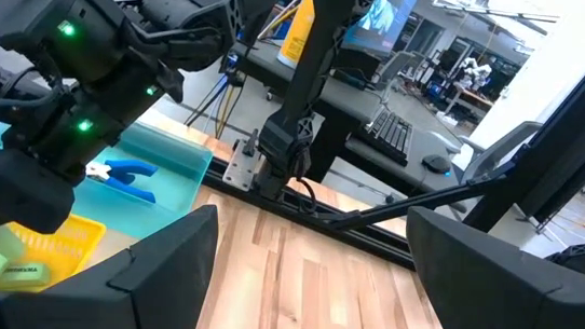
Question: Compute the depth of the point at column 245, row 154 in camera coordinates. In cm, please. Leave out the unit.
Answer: 67.3

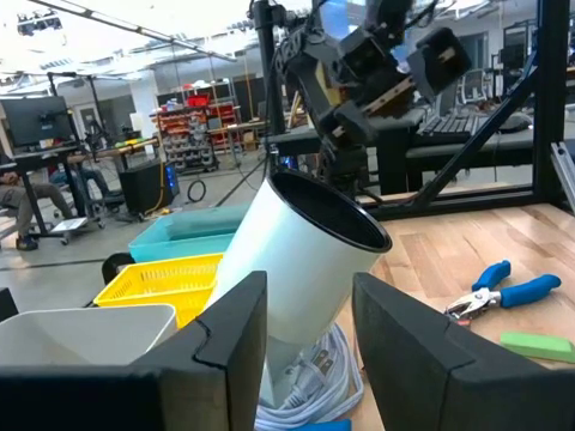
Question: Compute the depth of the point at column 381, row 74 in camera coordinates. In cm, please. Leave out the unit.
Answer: 48.6

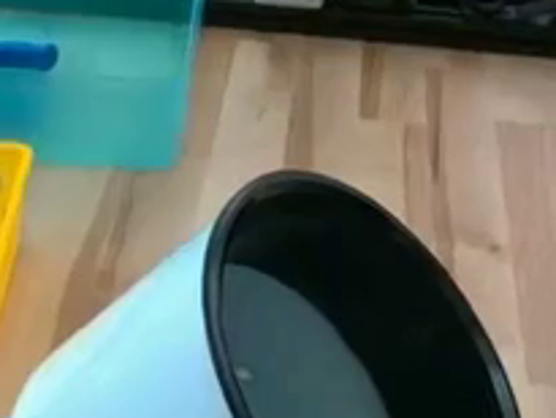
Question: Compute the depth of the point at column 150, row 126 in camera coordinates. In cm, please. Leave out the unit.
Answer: 55.5

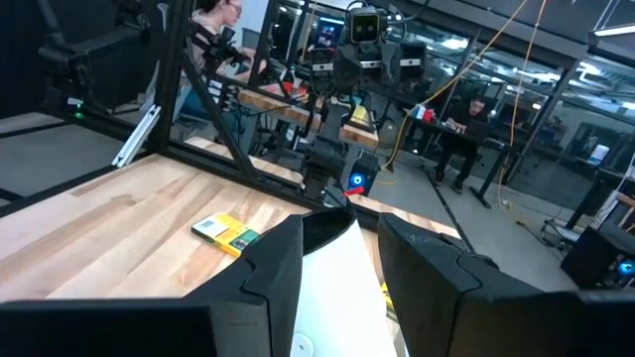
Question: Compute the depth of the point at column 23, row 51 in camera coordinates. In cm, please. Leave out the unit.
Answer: 227.5

